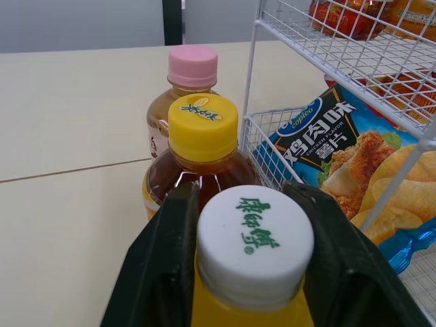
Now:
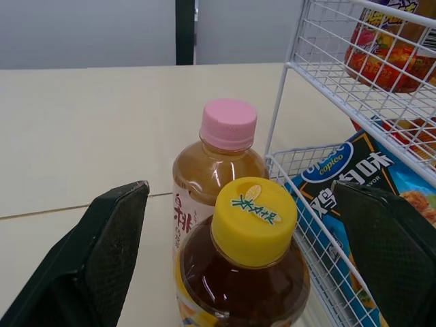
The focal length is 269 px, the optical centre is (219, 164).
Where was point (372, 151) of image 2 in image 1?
[338, 101]
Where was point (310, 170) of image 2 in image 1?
[284, 126]
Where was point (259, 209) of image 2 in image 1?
[204, 111]
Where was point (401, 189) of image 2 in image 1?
[360, 130]
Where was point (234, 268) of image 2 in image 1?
[188, 170]
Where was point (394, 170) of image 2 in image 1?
[356, 115]
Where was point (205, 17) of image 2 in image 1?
out of view
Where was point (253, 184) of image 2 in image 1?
[202, 97]
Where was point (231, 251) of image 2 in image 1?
[181, 147]
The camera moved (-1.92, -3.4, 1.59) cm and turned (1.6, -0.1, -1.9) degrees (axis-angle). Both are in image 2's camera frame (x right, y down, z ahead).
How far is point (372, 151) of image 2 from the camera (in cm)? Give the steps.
In image 1: (338, 101)
Lens distortion: small
Without the rotation = (338, 101) rotated by (-1.6, 0.1, 1.9) degrees = (340, 113)
Disparity in y = 113 - 151 = -38 px
Pixels from centre = 113 - 164 = -51 px
Depth = (focal length × move down - pixels from centre × move ahead) / disparity = (269 × (-3.4) - (-51) × 1.59) / (-38) = (-914.6 - (-81.09)) / (-38) = -833.51 / (-38) = 21.9 cm
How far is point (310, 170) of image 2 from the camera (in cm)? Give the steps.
In image 1: (284, 126)
Lens distortion: small
Without the rotation = (284, 126) rotated by (-1.6, 0.1, 1.9) degrees = (285, 136)
Disparity in y = 136 - 170 = -34 px
Pixels from centre = 136 - 164 = -28 px
Depth = (focal length × move down - pixels from centre × move ahead) / disparity = (269 × (-3.4) - (-28) × 1.59) / (-34) = (-914.6 - (-44.52)) / (-34) = -870.08 / (-34) = 25.6 cm
